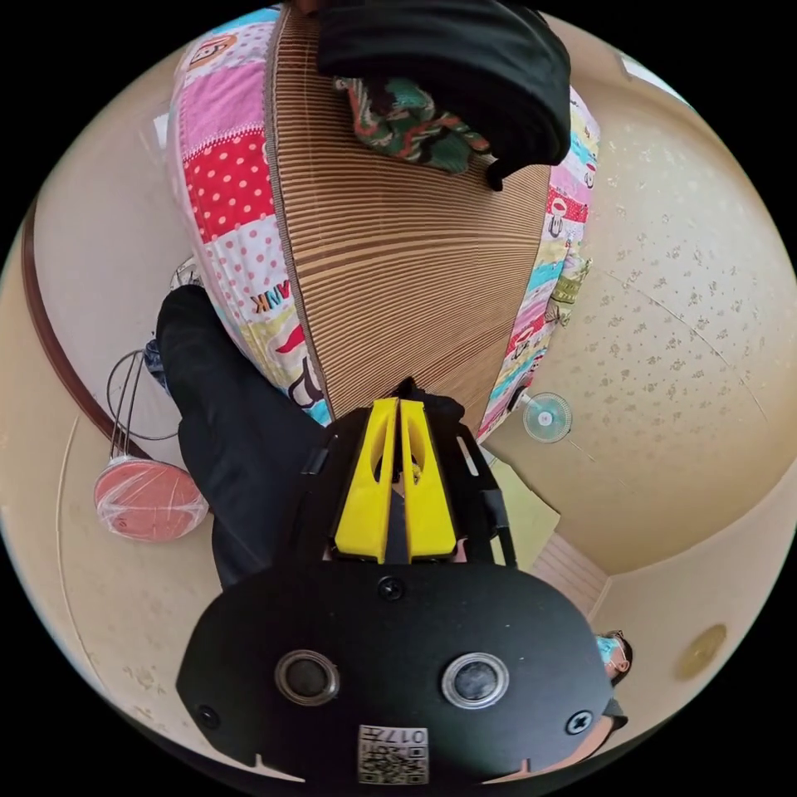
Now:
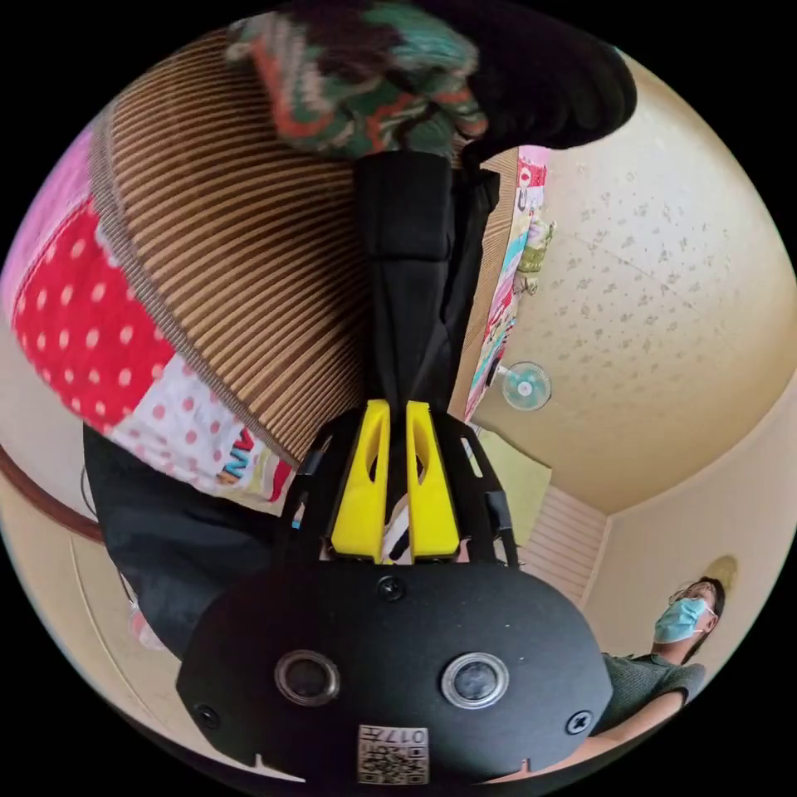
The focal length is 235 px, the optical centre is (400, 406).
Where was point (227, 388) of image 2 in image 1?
[291, 250]
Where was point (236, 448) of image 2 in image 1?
[278, 290]
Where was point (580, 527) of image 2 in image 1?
[577, 583]
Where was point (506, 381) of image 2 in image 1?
[528, 409]
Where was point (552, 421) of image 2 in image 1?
[569, 462]
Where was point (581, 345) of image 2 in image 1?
[607, 385]
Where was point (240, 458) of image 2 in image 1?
[277, 298]
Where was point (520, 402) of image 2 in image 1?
[538, 432]
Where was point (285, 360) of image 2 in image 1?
[328, 254]
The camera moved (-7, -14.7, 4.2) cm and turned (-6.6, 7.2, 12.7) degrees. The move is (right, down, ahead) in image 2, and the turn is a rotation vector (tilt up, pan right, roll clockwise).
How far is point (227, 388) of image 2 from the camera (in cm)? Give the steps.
In image 1: (291, 250)
Lens distortion: too large to triangulate
Depth by eye: about 12.6 cm
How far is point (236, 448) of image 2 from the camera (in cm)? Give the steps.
In image 1: (278, 290)
Lens distortion: too large to triangulate
Depth by eye: about 14.4 cm
